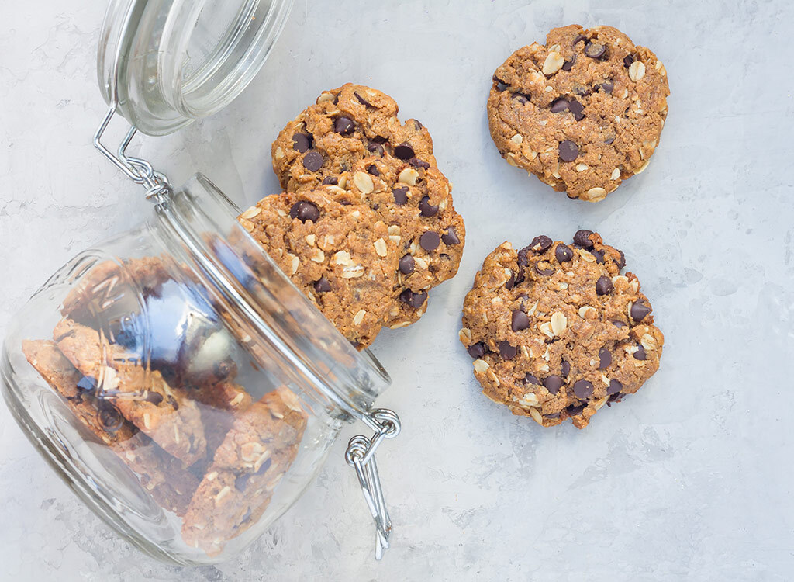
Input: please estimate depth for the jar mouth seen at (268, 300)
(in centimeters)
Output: The jar mouth seen at (268, 300) appears at a camera distance of 28.8 cm.
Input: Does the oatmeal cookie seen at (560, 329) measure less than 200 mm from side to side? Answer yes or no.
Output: yes
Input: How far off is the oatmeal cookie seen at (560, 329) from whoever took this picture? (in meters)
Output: In camera coordinates, the oatmeal cookie seen at (560, 329) has a depth of 0.367 m.
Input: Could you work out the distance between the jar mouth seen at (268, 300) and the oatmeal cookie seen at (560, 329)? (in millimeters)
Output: The estimated distance from the oatmeal cookie seen at (560, 329) to the jar mouth seen at (268, 300) is 127 mm.
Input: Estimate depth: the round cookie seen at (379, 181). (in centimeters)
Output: Seen from the camera, the round cookie seen at (379, 181) lies at a depth of 34.4 cm.
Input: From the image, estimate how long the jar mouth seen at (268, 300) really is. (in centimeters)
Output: From one end to the other, the jar mouth seen at (268, 300) is roughly 8.5 cm.
